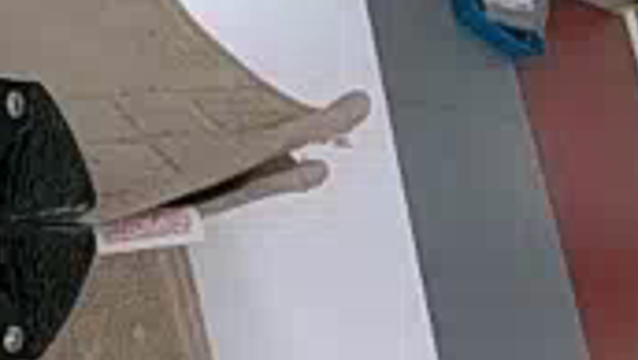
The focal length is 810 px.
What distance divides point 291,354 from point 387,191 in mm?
126

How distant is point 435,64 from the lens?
199.6 centimetres

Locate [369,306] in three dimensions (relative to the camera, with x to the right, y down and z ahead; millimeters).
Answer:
(27, 68, 431)

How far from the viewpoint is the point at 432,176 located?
1846 mm

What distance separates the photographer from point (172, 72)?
379 mm

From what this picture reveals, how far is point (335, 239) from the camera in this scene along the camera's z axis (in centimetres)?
43.1

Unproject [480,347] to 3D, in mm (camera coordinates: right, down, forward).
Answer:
(363, 374, 1772)

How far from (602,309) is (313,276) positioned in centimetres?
196.8

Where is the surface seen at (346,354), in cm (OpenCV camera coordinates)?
(1.5, 8.9, 40.9)

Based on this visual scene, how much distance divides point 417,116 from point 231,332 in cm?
155.0

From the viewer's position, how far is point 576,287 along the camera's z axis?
2128mm

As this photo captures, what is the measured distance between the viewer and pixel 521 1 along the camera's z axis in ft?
6.982

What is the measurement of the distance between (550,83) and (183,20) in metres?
2.141

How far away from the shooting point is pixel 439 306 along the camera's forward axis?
1.724m

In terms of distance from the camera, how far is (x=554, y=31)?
8.232ft

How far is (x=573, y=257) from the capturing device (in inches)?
84.95
